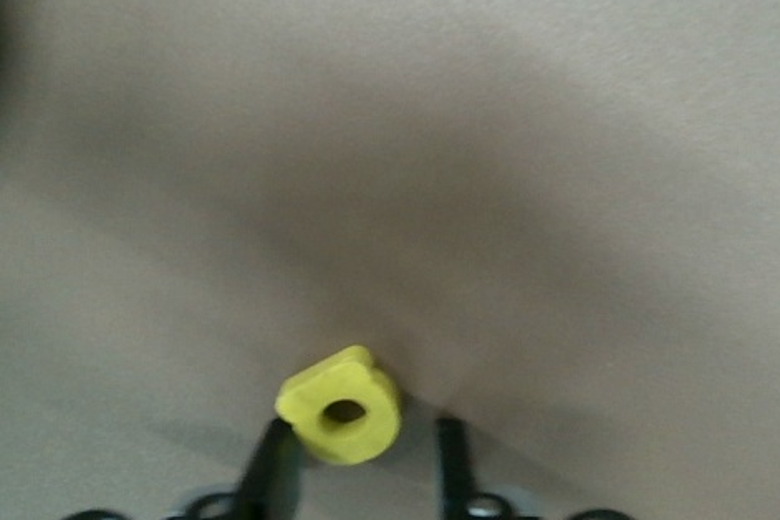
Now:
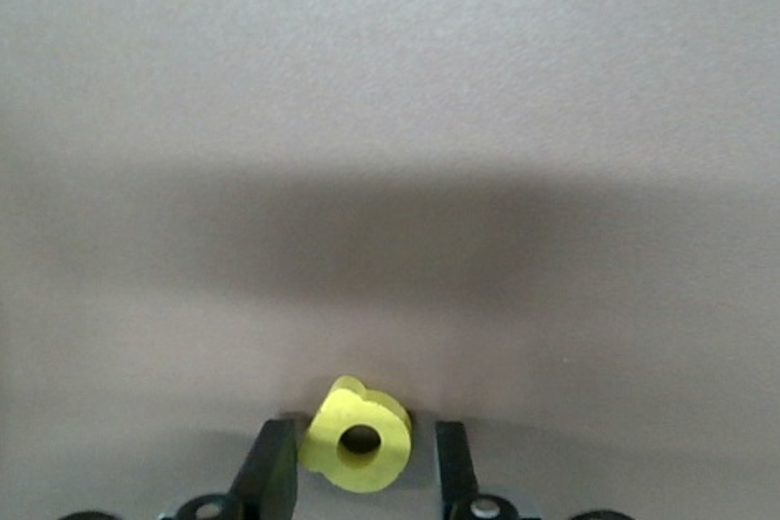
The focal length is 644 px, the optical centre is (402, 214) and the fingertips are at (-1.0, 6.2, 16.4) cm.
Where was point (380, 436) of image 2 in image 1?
[367, 409]
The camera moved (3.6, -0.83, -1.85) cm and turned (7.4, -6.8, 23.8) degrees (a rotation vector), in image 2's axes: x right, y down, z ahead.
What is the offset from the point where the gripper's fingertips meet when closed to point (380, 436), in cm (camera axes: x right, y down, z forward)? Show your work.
Match in image 1: (367, 409)
Lens distortion: small
With the camera's turn undone = (367, 409) rotated by (-7.4, 6.8, -23.8) degrees = (546, 485)
Parallax in x = 546 - 380 = 166 px
Pixels from centre = 546 - 402 = 144 px
Depth = (focal length * move right - pixels from centre * move ahead) / parallax = (644 * 3.6 - 144 * (-1.85)) / 166 = (2318.4 - (-266.4)) / 166 = 2584.8 / 166 = 15.6 cm
Right of the camera = (x - centre x) * depth / focal length = (380 - 402) * 15.6 / 644 = -0.5 cm
Down from the camera = (y - centre y) * depth / focal length = (436 - 214) * 15.6 / 644 = 5.4 cm
Offset = (right, down, depth) - fingertips = (-0.5, 5.4, 15.6) - (-1.0, 6.2, 16.4) = (0.5, -0.8, -0.8) cm
Would the fingertips close on that exact spot? yes
